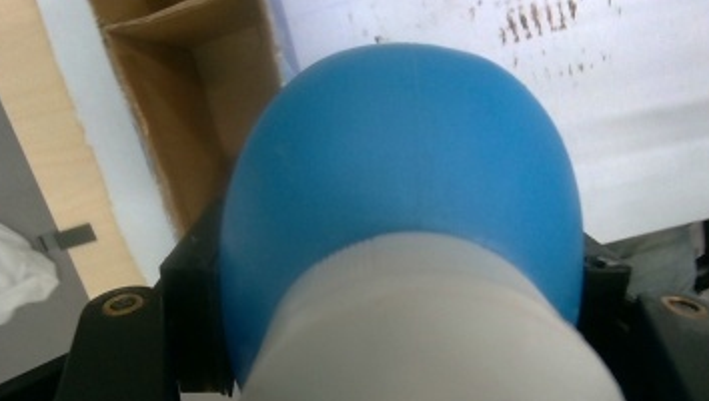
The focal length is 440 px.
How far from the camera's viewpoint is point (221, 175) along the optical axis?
0.387 meters

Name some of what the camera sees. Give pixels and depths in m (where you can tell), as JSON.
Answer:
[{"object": "bottle", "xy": [407, 177], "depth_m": 0.077}, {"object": "box", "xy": [197, 95], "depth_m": 0.381}, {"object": "white cap", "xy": [427, 365]}]

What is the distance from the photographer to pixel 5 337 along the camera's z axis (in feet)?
3.870

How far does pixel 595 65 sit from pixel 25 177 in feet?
4.226

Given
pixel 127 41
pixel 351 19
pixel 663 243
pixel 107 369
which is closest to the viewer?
pixel 107 369

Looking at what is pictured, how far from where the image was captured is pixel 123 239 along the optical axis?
0.463 meters

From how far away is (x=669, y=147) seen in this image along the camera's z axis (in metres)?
0.448

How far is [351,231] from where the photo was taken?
0.245ft

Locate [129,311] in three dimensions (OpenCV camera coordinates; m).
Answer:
(-0.042, 0.021, 0.077)

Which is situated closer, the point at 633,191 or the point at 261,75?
the point at 261,75

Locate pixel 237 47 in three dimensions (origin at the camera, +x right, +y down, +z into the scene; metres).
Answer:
(-0.110, -0.143, 0.401)

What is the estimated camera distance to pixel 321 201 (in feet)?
0.253

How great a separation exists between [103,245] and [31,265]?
2.956ft

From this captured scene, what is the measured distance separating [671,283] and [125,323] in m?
0.684

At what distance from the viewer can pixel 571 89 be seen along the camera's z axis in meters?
0.430

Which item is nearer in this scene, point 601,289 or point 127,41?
point 601,289

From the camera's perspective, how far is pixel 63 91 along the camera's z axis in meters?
0.420

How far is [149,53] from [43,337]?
1268 mm
